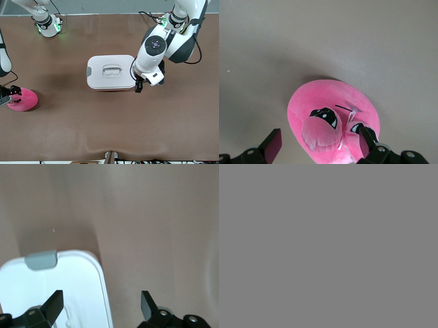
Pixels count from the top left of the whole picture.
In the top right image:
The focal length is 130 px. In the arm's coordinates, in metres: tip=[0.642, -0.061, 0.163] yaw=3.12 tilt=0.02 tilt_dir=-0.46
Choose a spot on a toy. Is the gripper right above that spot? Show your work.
Toy: at (332, 115)
Going straight down, the gripper lands at: (320, 130)
Error right in the image ≈ 0.015 m
Error up in the image ≈ 0.015 m
Image right, in the arm's axes = (cos(yaw), sin(yaw)) = (cos(3.12), sin(3.12)) = (-1.000, 0.022)
Image up, in the arm's axes = (-sin(yaw), cos(yaw)) = (-0.022, -1.000)
Move = error right × image right + error up × image up = 0.015 × (-1.000, 0.022) + 0.015 × (-0.022, -1.000) = (-0.015, -0.015) m
Goal = tip + move = (0.642, -0.061) + (-0.015, -0.015) = (0.627, -0.076) m
Distance to move = √((-0.015)² + (-0.015)²) = 0.021 m
Lined up (within 0.02 m)? 0.021 ≥ 0.02, so no
